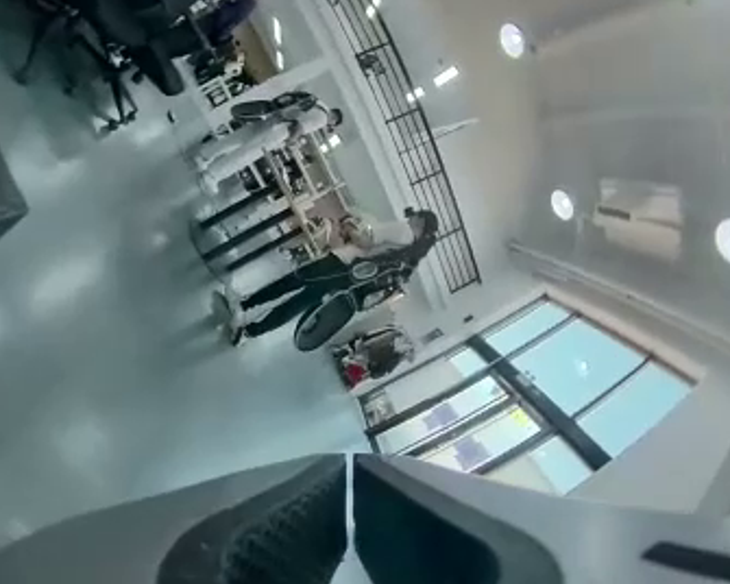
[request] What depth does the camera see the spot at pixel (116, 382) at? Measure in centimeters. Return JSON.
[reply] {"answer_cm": 89.3}
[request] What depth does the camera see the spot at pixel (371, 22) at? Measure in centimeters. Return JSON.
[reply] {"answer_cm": 543.5}
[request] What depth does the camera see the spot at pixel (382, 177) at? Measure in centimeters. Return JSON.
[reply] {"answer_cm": 605.1}
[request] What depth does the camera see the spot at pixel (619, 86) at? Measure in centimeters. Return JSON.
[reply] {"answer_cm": 412.7}
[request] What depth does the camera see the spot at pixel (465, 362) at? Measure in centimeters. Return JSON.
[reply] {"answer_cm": 636.9}
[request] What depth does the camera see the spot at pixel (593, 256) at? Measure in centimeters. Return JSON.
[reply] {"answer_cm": 612.4}
